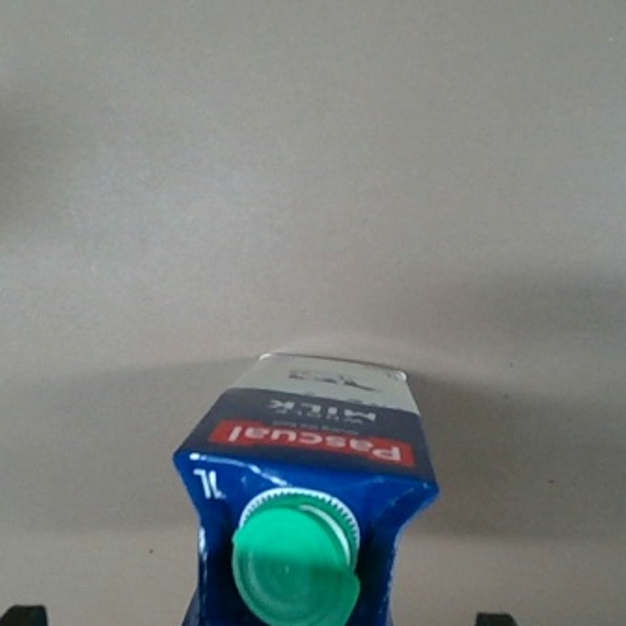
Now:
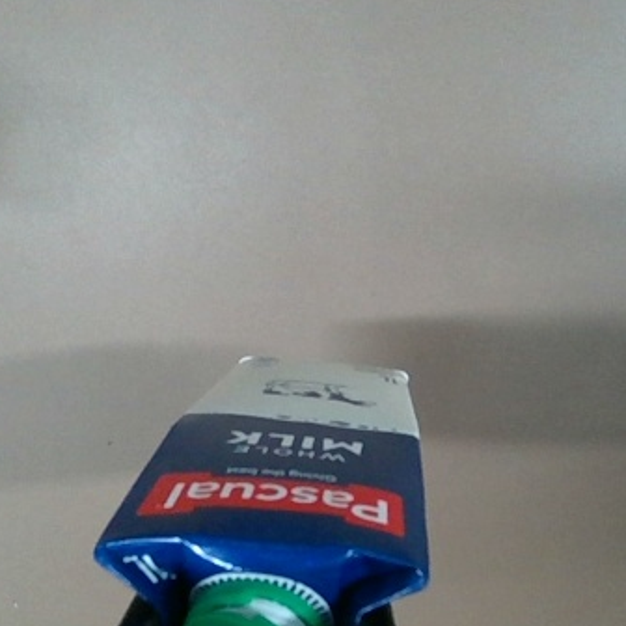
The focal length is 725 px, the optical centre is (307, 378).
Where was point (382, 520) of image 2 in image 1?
moved
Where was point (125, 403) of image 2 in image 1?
[178, 503]
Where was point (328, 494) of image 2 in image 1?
moved
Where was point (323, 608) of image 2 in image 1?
moved
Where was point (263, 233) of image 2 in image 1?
[378, 313]
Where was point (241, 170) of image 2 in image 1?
[360, 233]
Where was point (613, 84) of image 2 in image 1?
out of view
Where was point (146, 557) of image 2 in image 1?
moved
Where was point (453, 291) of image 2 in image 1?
[603, 404]
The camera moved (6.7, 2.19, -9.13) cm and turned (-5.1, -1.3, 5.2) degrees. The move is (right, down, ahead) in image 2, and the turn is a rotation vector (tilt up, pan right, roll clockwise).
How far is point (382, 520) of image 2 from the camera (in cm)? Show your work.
Match in image 1: it moved, so can't triangulate
Depth ≈ 15.1 cm
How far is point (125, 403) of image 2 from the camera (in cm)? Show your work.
Match in image 1: (178, 503)
Lens distortion: small
Corrected for the turn = (178, 503) rotated by (5.1, 1.3, -5.2) degrees = (205, 447)
Parallax in x = 205 − 125 = 80 px
Pixels from centre = 205 − 307 = -102 px
Depth = (focal length × move right − pixels from centre × move ahead) ÷ parallax = (725 × 6.7 − (-102) × (-9.13)) ÷ 80 = (4857.5 − 931.26) ÷ 80 = 3926.24 ÷ 80 = 49.1 cm
